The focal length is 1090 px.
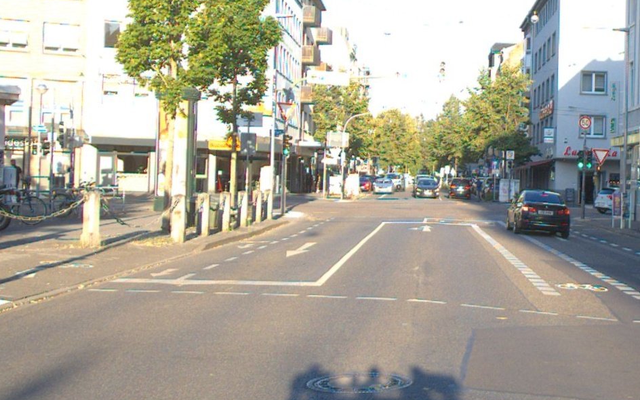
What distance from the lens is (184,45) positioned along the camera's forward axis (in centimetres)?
2767

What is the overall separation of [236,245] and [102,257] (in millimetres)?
6227

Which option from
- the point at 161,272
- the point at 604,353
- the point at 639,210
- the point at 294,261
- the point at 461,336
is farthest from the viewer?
the point at 639,210

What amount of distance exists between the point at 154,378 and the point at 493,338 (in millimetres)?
3298

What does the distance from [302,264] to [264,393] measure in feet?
38.5

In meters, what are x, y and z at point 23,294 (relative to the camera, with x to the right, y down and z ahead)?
(-3.84, 1.17, 14.96)

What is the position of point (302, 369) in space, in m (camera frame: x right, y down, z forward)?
(-0.13, 1.27, 8.73)

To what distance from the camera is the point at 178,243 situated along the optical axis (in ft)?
83.2

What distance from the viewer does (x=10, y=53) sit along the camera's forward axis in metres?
65.1

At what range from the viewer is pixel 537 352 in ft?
30.9

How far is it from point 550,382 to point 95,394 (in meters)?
3.26

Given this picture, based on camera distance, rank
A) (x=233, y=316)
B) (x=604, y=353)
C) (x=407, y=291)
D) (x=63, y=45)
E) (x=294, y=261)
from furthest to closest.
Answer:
(x=63, y=45) > (x=294, y=261) > (x=407, y=291) > (x=233, y=316) > (x=604, y=353)

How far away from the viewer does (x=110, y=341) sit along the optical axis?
10.6m

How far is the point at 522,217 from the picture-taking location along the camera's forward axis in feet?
113

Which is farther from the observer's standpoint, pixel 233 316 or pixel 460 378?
pixel 233 316

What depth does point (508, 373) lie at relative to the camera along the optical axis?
8493mm

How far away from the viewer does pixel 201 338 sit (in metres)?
10.6

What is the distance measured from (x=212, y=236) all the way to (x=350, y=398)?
2104 cm

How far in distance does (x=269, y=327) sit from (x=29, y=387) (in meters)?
3.32

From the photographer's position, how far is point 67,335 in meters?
11.1

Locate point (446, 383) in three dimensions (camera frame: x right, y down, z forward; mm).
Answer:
(922, 1278, 7994)

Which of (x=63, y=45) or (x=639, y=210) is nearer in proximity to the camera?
(x=639, y=210)

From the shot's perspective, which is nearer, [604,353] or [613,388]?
[613,388]
